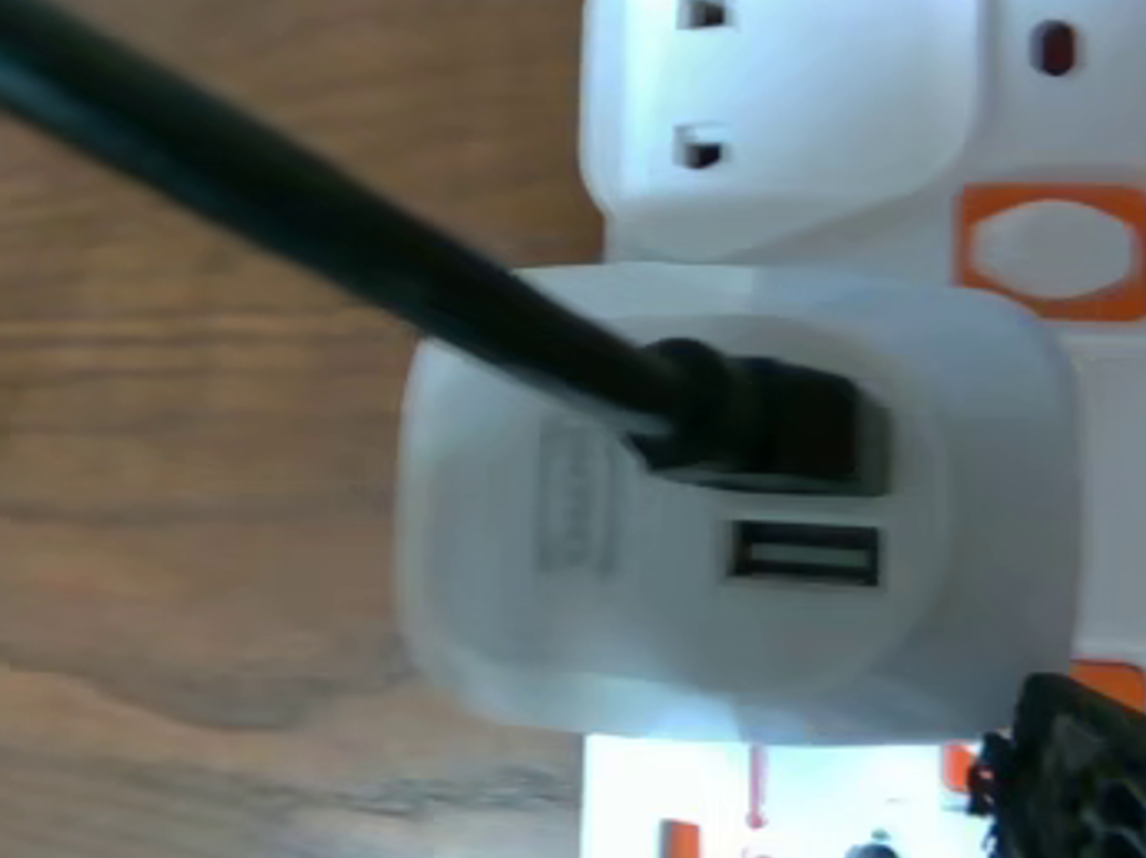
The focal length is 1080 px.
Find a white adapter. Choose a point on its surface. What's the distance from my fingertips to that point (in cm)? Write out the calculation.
Where the fingertips would meet: at (421, 810), depth ≈ 9.5 cm
White adapter: at (637, 604), depth ≈ 10.5 cm
Ahead = object depth − fingertip depth = 10.5 − 9.5 = 1.0 cm
Right of the fingertips ≈ 2.1 cm
Down from the fingertips ≈ -1.6 cm
Straight-line distance = √(ahead² + right² + down²) = √(1.0² + 2.1² + (-1.6)²) = 2.8 cm
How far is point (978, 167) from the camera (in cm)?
12.4
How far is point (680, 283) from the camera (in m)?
0.11
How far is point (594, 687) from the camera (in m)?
0.11
